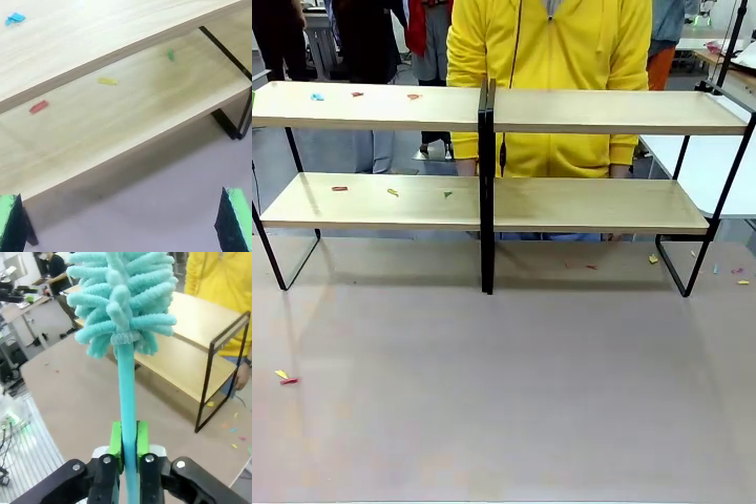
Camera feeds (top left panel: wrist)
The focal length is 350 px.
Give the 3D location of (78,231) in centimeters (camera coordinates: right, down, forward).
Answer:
(-7.8, 17.5, 55.6)

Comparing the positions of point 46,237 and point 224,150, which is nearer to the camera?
point 46,237

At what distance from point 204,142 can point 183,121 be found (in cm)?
18.3

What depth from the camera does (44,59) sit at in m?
0.292

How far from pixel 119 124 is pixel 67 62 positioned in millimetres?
192

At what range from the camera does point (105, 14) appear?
0.321 meters

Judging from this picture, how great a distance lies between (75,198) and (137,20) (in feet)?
1.200

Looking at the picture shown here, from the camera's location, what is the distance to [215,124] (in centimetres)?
64.6

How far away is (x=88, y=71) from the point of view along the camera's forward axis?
29.7 centimetres

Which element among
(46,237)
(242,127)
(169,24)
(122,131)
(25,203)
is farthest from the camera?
(242,127)

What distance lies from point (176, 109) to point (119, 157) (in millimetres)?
104

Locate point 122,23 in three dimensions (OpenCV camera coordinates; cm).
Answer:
(-0.3, -9.5, 31.2)

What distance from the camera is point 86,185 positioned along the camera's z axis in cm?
59.9

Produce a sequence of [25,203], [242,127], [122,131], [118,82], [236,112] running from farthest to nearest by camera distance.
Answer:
[236,112], [242,127], [118,82], [122,131], [25,203]

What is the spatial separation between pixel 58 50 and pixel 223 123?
0.429 m

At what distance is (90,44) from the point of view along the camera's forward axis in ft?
0.984

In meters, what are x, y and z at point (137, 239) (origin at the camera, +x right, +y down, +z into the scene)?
(0.019, 0.184, 0.542)

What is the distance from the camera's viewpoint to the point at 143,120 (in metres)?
0.470

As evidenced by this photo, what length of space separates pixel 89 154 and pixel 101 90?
4.17 inches

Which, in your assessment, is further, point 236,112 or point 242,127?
point 236,112

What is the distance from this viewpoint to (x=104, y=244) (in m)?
0.541

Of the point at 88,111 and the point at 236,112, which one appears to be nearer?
the point at 88,111

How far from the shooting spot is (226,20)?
1.865 ft
